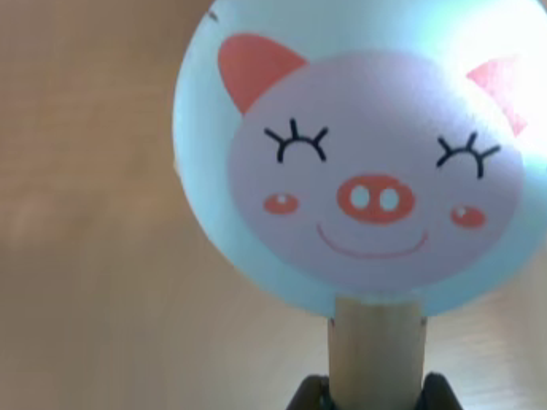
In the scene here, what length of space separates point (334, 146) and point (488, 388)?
234 mm

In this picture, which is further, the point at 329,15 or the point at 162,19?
the point at 162,19

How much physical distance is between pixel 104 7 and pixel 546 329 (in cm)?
29.3

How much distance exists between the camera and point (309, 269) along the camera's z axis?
0.077 meters

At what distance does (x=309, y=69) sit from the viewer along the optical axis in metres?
0.066

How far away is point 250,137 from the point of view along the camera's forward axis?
7.3 centimetres

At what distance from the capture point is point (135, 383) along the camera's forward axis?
0.285 meters

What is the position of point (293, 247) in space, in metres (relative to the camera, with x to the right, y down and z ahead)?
(0.003, 0.006, 0.077)

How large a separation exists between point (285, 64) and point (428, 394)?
55 millimetres

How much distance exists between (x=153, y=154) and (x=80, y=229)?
0.056m

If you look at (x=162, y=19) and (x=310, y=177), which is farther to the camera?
(x=162, y=19)

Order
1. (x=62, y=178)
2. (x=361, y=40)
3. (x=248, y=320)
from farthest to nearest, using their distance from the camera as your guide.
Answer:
1. (x=62, y=178)
2. (x=248, y=320)
3. (x=361, y=40)

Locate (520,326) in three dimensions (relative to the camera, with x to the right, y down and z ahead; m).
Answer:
(0.128, 0.063, 0.250)

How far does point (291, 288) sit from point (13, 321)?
26.3cm

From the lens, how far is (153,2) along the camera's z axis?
0.973ft

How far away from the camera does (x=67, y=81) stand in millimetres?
302

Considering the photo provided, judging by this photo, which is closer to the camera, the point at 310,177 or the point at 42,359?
the point at 310,177

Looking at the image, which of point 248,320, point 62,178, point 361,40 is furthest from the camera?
point 62,178

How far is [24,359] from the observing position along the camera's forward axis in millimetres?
296

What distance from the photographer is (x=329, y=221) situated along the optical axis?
73 mm

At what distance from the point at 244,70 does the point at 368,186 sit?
2.2 cm

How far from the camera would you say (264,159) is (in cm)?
7.3

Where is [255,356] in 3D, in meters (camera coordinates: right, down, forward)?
(-0.009, 0.080, 0.274)
